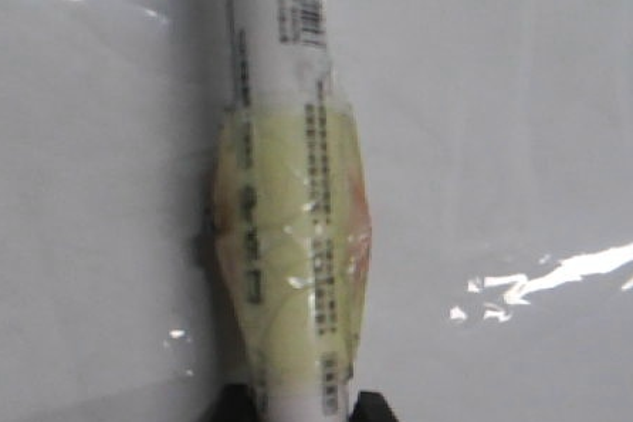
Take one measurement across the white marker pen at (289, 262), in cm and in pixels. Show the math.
True size ≈ 2.3 cm
Edge pixels: (222, 268), (367, 257)
Apparent size = √((367 − 222)² + (268 − 257)²) = 145 px
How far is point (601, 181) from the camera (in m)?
0.165
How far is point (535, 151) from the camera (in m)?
0.158
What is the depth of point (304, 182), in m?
0.100
